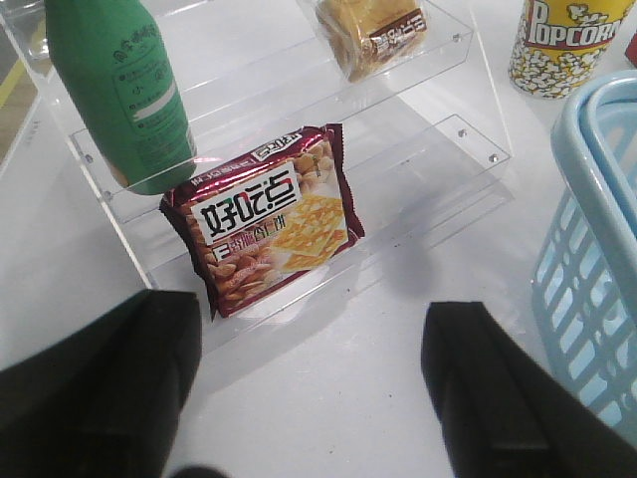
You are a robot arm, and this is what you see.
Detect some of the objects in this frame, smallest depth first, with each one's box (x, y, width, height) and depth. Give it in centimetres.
- blue plastic basket: [532, 71, 105, 375], 31.5 cm
- brown snack package: [160, 124, 204, 193], 36.6 cm
- brown snack package: [317, 0, 110, 82], 40.3 cm
- popcorn container: [509, 0, 126, 99], 53.0 cm
- clear acrylic shelf: [0, 0, 509, 351], 63.4 cm

